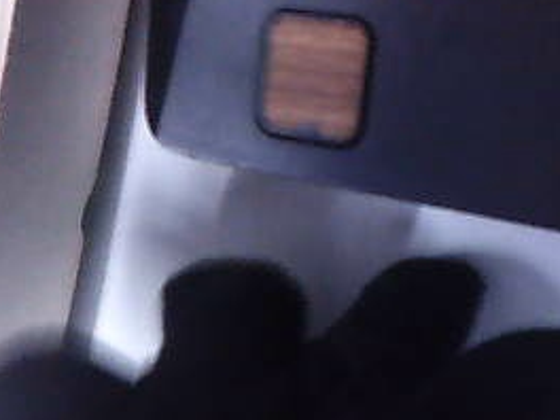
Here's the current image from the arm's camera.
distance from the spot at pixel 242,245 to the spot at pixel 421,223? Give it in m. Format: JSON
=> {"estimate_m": 0.034}
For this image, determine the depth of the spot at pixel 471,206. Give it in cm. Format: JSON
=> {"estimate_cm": 11.0}
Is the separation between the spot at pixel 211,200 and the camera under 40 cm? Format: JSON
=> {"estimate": true}
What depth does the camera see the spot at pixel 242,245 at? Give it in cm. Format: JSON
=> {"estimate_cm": 16.8}
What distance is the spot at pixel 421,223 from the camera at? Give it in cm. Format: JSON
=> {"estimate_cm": 15.1}
